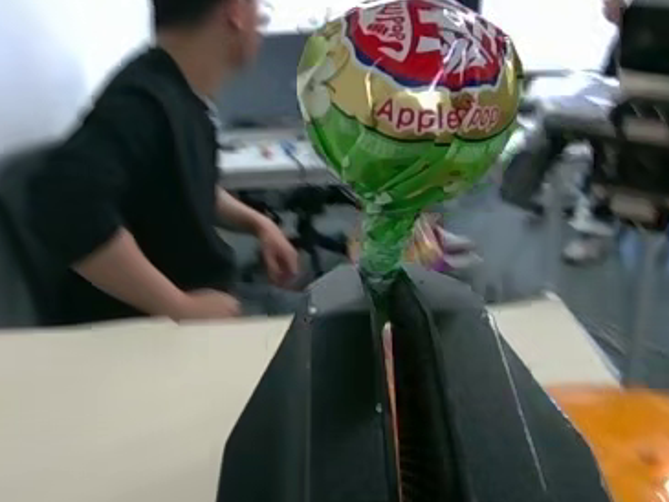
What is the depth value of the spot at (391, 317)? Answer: 9.4 cm
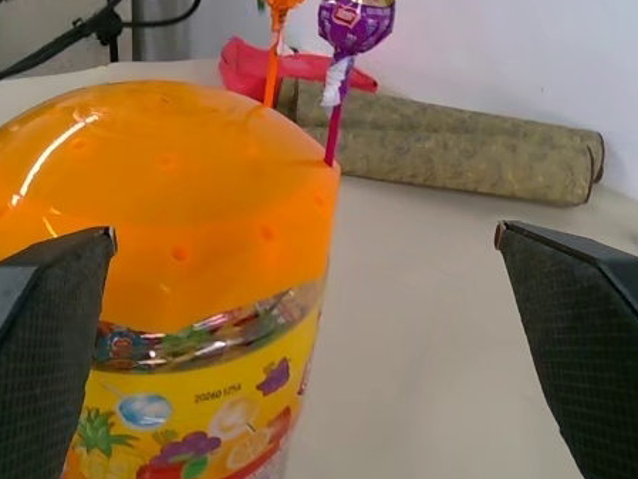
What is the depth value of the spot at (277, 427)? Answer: 21.8 cm
